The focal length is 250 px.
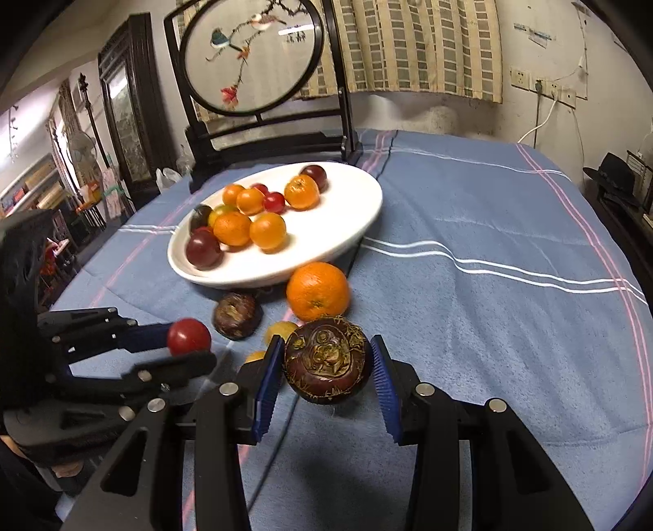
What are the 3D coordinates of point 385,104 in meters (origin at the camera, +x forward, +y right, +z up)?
(0.852, 0.241, 0.723)

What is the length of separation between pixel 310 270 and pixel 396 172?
0.929 feet

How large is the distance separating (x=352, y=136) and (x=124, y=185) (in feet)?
6.150

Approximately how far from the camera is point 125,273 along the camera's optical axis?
0.948 feet

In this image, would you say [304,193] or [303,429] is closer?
[303,429]

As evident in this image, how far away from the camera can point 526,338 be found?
14.3cm

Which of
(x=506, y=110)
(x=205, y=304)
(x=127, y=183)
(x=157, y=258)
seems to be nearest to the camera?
(x=205, y=304)

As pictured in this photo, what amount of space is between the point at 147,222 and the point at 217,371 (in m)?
0.400

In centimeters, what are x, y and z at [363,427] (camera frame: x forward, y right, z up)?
(12.9, 2.1, -8.8)

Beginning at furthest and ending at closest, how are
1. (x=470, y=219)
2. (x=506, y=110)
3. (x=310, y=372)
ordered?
1. (x=506, y=110)
2. (x=470, y=219)
3. (x=310, y=372)

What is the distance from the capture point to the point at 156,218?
0.400m

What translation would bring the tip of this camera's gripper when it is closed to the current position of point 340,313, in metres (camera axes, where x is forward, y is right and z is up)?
(0.049, 0.008, 0.011)

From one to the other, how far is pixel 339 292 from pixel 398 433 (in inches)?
4.44

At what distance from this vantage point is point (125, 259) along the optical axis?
0.318 meters

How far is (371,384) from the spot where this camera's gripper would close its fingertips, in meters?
0.045

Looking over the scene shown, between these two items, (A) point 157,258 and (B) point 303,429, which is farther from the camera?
(A) point 157,258

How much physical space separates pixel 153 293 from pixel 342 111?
0.390m

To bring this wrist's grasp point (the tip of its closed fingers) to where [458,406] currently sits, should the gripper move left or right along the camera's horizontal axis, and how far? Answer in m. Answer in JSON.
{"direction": "right", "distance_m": 0.044}

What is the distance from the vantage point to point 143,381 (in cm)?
9.2

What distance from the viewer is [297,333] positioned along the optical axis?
0.381 ft

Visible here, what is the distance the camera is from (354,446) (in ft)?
0.398

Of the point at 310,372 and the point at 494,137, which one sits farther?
the point at 494,137

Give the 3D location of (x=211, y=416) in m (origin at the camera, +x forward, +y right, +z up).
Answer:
(0.062, -0.035, -0.042)

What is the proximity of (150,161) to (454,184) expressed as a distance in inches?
64.48

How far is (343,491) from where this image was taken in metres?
0.101

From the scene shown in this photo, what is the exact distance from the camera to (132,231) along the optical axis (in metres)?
0.385

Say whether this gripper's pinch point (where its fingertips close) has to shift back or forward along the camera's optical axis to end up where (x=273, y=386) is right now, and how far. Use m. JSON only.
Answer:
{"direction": "back", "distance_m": 0.039}
